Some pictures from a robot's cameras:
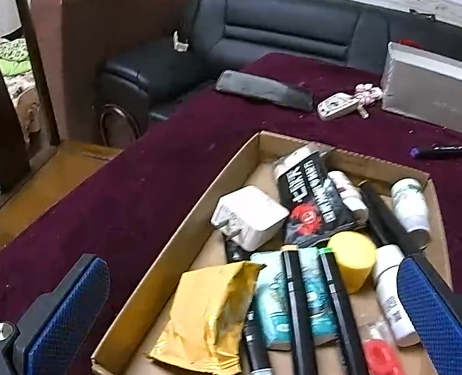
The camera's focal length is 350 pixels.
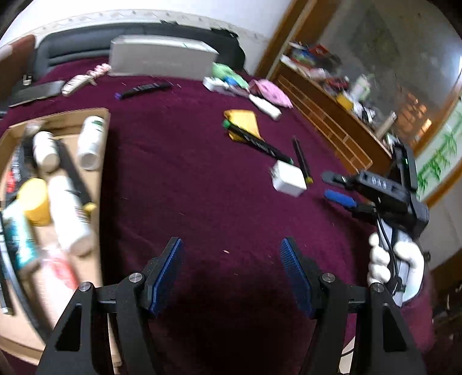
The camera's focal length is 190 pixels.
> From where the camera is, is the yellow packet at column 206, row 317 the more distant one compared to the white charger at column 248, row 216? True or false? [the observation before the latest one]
false
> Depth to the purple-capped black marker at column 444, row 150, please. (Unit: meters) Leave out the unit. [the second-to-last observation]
0.44
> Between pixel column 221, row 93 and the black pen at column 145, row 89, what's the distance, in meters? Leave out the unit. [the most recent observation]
0.21
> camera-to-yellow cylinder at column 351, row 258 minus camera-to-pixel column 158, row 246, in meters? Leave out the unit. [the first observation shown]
-0.04
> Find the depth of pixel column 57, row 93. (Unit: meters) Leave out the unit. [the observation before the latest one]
1.21
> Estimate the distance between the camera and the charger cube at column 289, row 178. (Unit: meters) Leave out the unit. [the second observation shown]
0.30
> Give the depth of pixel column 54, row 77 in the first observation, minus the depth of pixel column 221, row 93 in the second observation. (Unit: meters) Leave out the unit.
0.70
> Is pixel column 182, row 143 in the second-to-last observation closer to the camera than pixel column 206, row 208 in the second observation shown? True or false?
false
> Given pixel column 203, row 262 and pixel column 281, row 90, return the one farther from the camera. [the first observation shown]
pixel column 281, row 90
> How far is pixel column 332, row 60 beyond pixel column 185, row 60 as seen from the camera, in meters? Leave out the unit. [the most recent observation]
0.64
